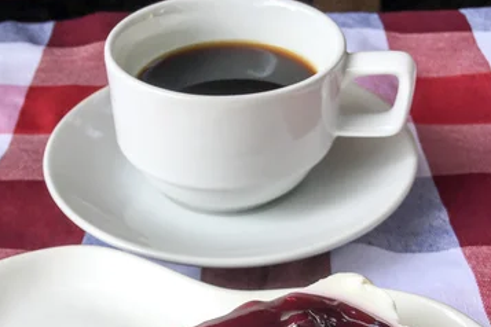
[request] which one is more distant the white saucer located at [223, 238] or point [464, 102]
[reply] Point [464, 102]
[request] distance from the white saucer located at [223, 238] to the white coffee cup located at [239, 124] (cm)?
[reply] 4.0 centimeters
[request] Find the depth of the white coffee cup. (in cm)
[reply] 39.5 centimeters
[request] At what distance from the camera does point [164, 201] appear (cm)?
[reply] 43.4 centimeters
